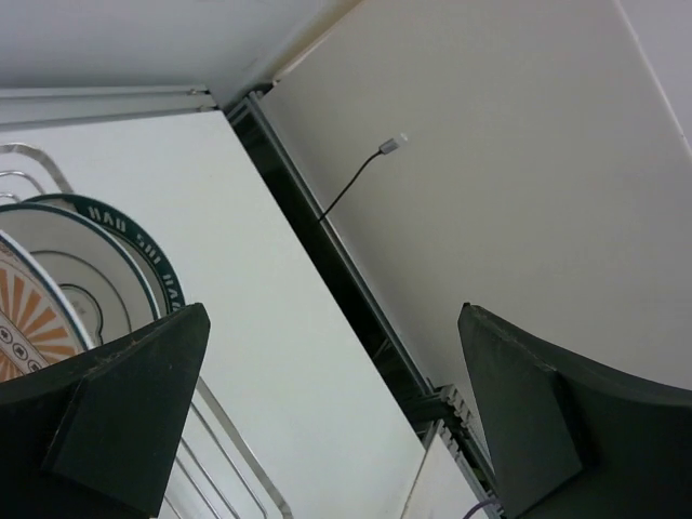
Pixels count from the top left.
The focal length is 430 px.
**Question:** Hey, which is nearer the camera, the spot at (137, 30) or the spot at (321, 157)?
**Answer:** the spot at (137, 30)

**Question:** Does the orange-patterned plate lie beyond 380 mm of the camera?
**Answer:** no

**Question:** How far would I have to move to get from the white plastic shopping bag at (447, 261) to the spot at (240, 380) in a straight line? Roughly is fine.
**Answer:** no white plastic shopping bag in view

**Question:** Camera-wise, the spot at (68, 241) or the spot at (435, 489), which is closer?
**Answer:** the spot at (68, 241)

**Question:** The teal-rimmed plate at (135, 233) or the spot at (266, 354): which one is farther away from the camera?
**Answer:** the spot at (266, 354)

